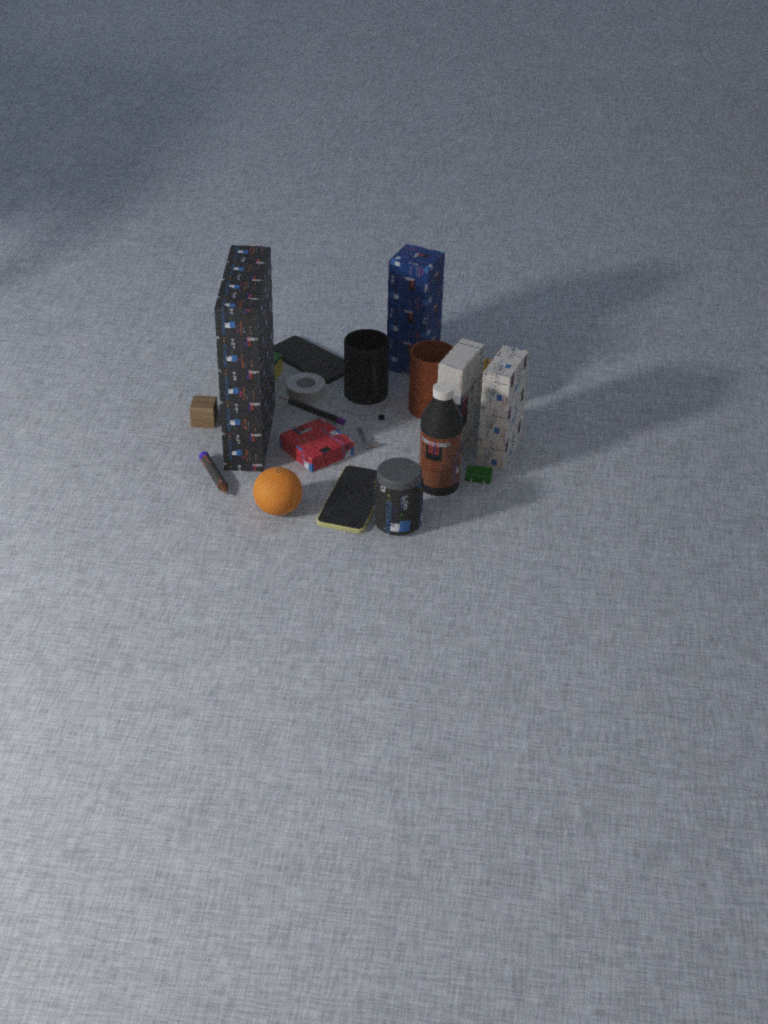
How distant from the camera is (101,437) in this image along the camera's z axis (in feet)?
7.253

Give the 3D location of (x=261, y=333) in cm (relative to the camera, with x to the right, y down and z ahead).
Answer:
(-17.7, -25.8, 204.4)

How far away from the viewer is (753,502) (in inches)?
83.01

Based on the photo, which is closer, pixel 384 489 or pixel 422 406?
pixel 384 489

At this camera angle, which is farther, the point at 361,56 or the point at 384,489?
the point at 361,56

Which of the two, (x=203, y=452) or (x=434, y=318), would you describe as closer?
(x=203, y=452)

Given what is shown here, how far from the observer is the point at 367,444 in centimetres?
219.6

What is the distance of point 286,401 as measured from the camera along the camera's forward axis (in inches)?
90.35

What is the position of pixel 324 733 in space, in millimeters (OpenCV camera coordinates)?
(-72, 269, 1714)

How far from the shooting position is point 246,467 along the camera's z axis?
2.141 meters

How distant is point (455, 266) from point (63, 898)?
155.1 cm

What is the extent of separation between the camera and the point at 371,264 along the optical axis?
269.4cm

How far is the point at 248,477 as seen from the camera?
2133mm

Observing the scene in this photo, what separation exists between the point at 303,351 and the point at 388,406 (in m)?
0.213

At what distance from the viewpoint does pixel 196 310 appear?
8.329 ft

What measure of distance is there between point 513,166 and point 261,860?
1939 mm

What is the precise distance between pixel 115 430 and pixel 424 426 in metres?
0.514
